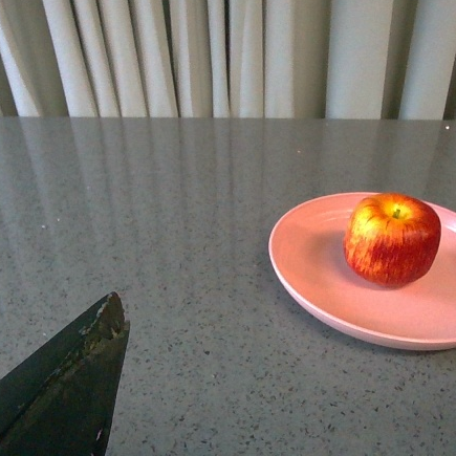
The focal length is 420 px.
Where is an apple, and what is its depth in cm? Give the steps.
Location: (391, 240)
Edge pixels: (347, 225), (435, 254)
Size in the image = sqrt((435 - 347)^2 + (254 - 225)^2) = 93 px
Real size ≈ 6.7 cm
Distance = focal length * real size / size in the image = 420 * 6.7 / 93 = 30.3 cm
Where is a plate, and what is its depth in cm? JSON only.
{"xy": [444, 310], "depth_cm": 30.6}
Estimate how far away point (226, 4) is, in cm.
64.0
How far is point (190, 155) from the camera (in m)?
0.590
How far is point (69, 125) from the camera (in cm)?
71.7
